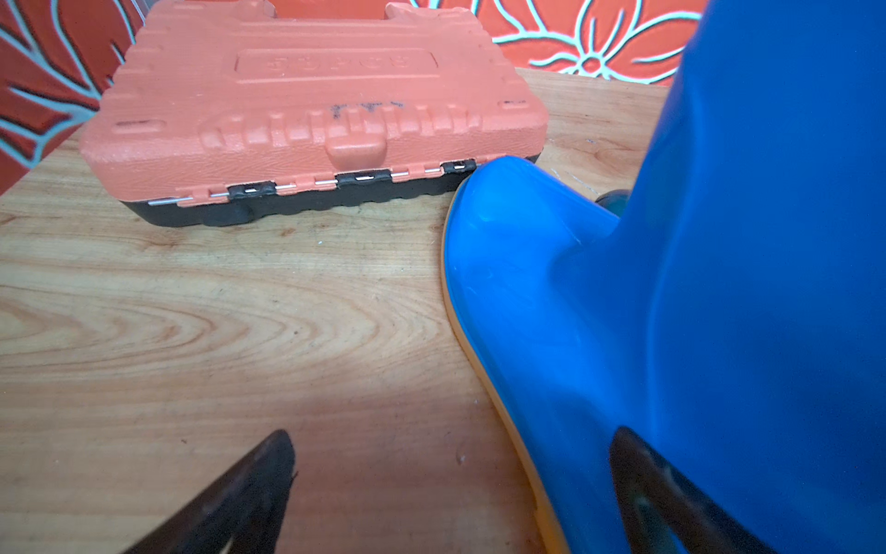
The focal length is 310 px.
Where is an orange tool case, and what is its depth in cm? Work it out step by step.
Pixel: (311, 119)
Edges: (97, 113), (547, 113)
Apparent span = 547 - 97 = 450 px
Actual span ≈ 27.1 cm
Distance from the camera = focal length * actual span / apparent span = 310 * 27.1 / 450 = 18.7 cm
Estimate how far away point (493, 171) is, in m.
0.204
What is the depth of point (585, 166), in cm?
31.7
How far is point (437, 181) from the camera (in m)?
0.224
